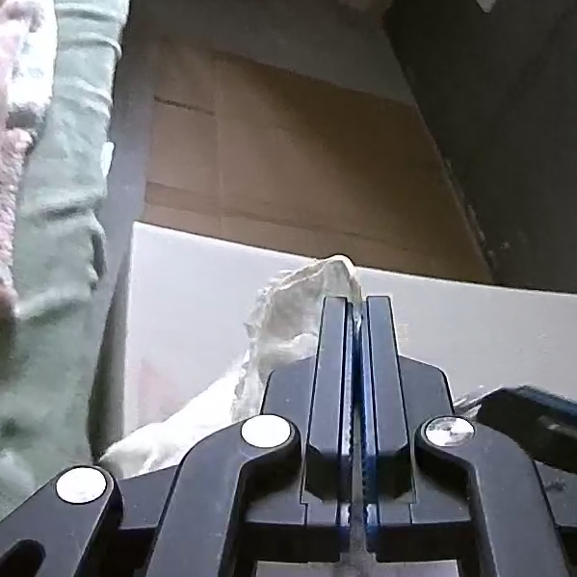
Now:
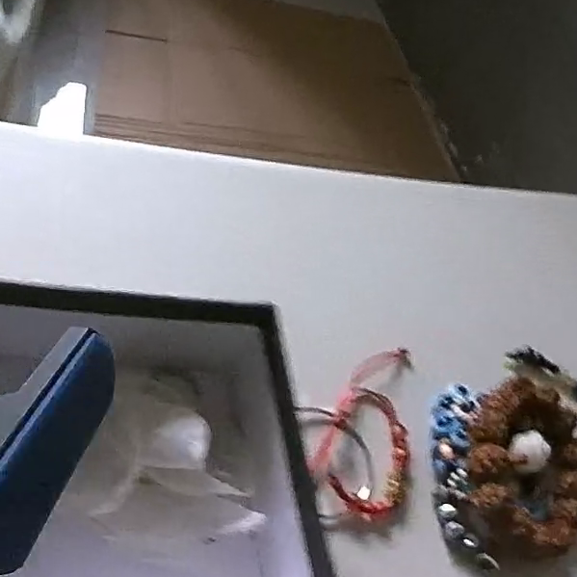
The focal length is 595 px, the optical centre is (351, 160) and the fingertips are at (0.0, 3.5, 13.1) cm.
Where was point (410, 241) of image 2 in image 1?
[483, 337]
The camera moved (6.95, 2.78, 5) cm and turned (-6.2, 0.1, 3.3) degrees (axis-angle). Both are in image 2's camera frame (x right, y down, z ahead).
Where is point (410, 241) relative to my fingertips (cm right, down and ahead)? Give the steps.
Match in image 1: (483, 337)
Lens distortion: too large to triangulate
Depth ≈ 33.6 cm
Right of the camera = (x - centre x) · depth / focal length = (410 - 351) · 33.6 / 595 = 3.3 cm
Down from the camera = (y - centre y) · depth / focal length = (241 - 160) · 33.6 / 595 = 4.6 cm
From the fingertips = (right, down, depth) - fingertips = (3.3, 4.6, 33.6) - (0.0, 3.5, 13.1) = (3.3, 1.1, 20.5) cm
Between the fingers? no
